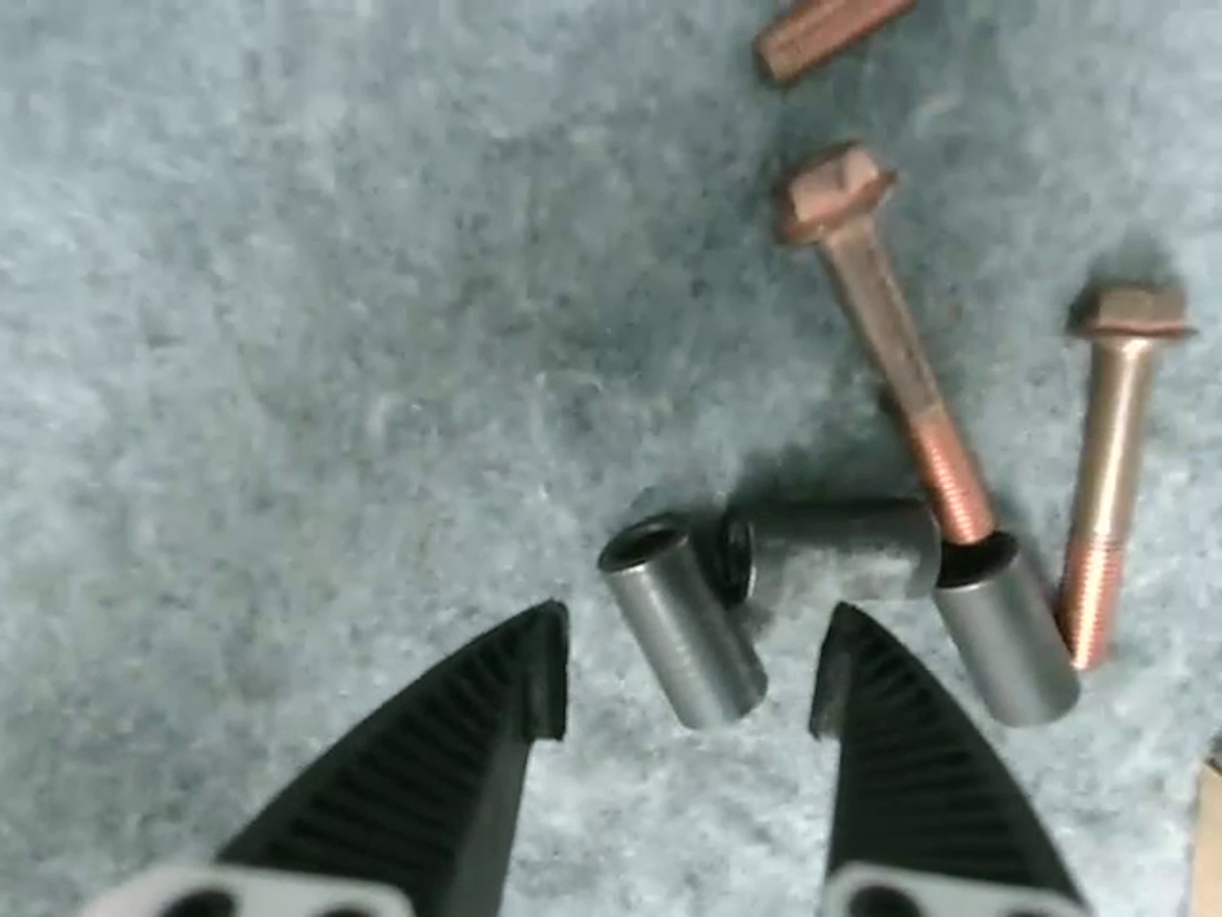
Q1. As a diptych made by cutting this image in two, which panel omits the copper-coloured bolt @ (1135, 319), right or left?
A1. Left

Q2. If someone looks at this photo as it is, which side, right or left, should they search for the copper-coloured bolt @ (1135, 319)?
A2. Right

